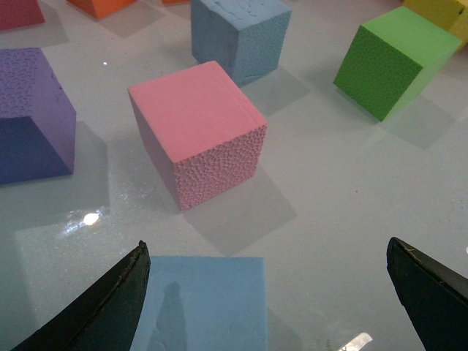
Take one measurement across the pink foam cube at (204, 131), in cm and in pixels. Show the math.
Physical size ≈ 8.4 cm
Edges: (175, 73), (232, 187)
Apparent size = √((232 − 175)² + (187 − 73)²) = 127 px
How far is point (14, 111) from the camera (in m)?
0.151
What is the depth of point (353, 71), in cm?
25.7
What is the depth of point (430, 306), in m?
0.081
